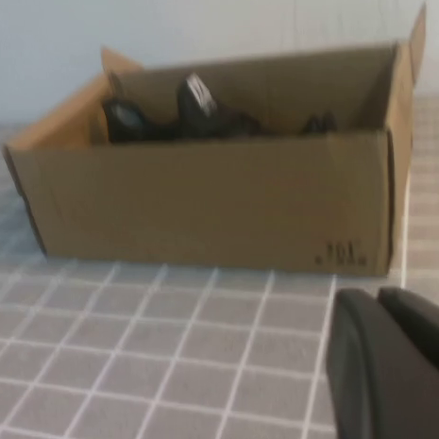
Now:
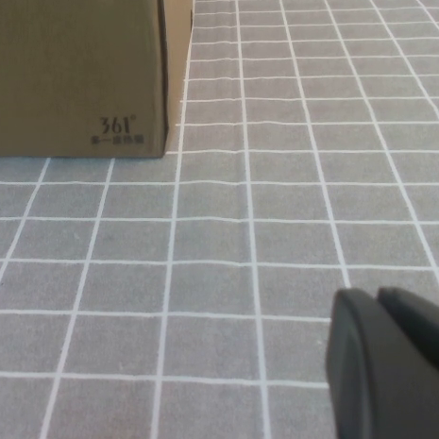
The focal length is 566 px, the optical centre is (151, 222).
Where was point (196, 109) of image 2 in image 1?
[419, 228]
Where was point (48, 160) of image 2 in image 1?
[272, 273]
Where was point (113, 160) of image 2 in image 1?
[335, 276]
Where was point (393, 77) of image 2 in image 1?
out of view
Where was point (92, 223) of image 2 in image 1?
[317, 340]
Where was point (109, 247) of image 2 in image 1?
hidden
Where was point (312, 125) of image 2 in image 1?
out of view
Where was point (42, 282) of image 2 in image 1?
[273, 395]
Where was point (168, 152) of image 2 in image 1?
[391, 273]
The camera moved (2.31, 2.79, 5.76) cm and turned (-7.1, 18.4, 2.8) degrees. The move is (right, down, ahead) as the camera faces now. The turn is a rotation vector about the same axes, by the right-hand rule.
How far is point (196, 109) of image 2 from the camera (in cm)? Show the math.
Match in image 1: (419, 228)
Lens distortion: small
Without the rotation = (419, 228) rotated by (7.1, -18.4, -2.8) degrees = (219, 152)
Shift in y = 152 - 109 = 43 px
Pixels from centre = 152 - 222 = -70 px
Depth = (focal length * move down - pixels from centre * move ahead) / shift = (566 * 2.79 - (-70) * 5.76) / 43 = (1579.14 - (-403.2)) / 43 = 1982.34 / 43 = 46.1 cm
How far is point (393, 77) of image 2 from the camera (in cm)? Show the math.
Match in image 1: out of view, so can't triangulate
Depth by eye ~ 48.1 cm
